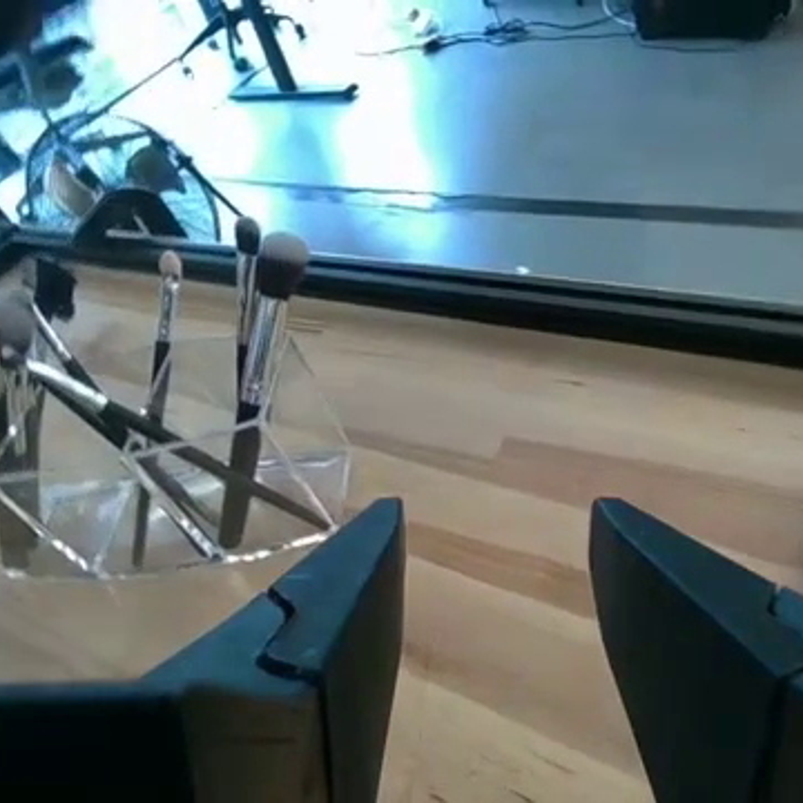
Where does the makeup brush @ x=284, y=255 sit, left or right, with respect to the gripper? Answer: Left.
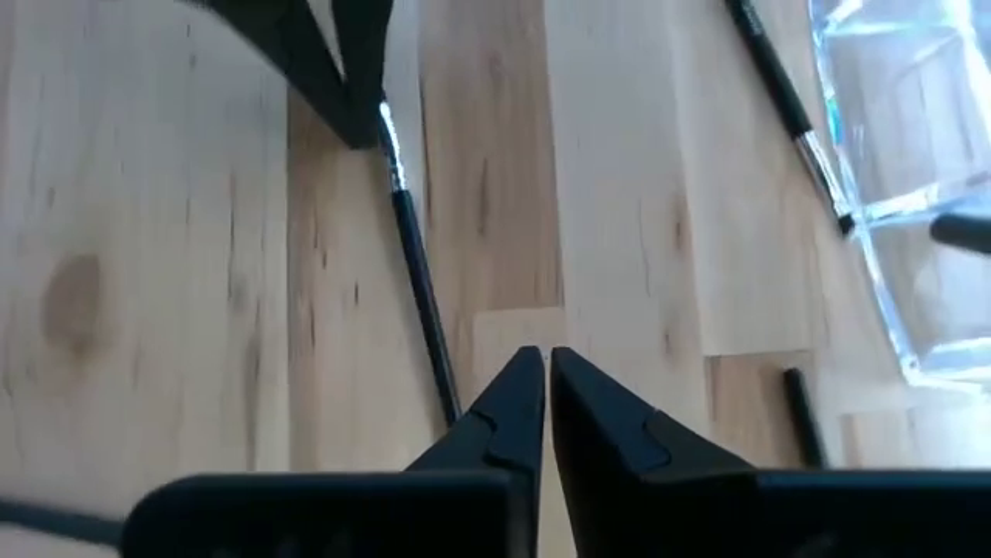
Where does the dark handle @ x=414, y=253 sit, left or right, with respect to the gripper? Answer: Left.
